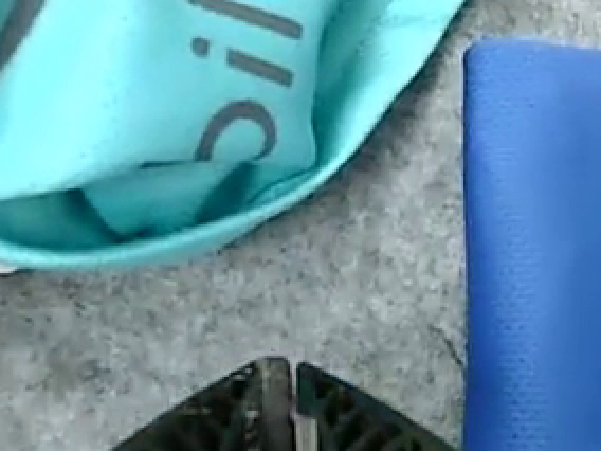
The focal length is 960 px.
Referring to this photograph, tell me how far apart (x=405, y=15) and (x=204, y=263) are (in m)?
0.06

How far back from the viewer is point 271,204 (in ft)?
0.48

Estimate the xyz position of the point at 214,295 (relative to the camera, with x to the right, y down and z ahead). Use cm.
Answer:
(-1.5, 1.2, 16.4)

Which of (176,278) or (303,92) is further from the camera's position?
(176,278)

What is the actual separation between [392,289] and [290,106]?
0.05 metres

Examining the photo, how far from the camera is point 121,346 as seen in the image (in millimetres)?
161

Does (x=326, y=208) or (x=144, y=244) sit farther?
(x=326, y=208)

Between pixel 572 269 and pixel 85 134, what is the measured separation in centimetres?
9.0

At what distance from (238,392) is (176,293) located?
0.04 meters

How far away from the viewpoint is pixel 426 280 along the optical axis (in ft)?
0.55

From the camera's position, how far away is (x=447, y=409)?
0.16 metres

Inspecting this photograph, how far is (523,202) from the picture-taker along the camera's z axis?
0.17m

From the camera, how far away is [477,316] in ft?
0.54

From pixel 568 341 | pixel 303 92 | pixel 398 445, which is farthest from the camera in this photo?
pixel 568 341

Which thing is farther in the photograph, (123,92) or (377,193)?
(377,193)

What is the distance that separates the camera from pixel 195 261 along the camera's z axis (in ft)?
0.54

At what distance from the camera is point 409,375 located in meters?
0.16

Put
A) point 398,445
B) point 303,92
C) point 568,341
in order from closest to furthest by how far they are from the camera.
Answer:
point 398,445
point 303,92
point 568,341

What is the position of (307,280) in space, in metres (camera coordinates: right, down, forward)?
(0.001, 0.010, 0.166)

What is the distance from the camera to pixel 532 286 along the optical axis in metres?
0.16

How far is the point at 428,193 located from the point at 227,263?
3.8cm

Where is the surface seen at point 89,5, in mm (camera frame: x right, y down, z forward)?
(-25, -26, 116)

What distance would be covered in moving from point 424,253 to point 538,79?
0.04 meters
